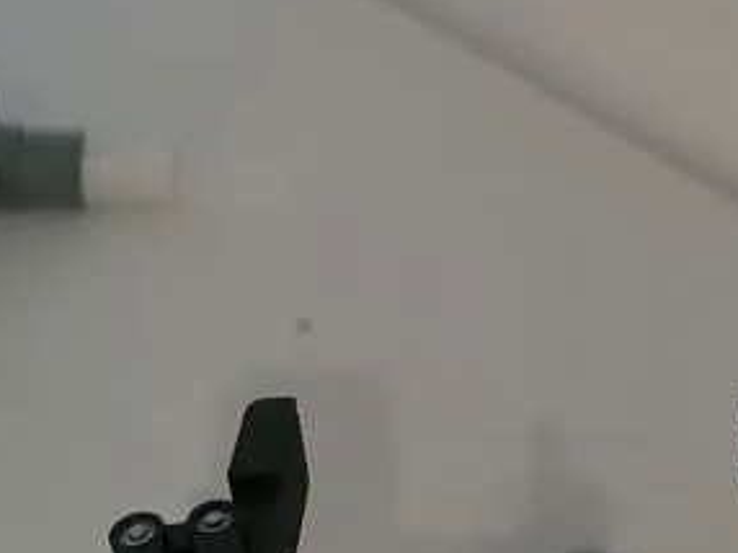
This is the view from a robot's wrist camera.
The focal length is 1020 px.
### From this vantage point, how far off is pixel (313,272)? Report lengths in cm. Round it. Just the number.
35

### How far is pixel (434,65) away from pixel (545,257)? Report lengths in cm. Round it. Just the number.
11

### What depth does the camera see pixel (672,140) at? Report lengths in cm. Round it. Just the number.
40

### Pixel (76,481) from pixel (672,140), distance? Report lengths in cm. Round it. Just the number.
26

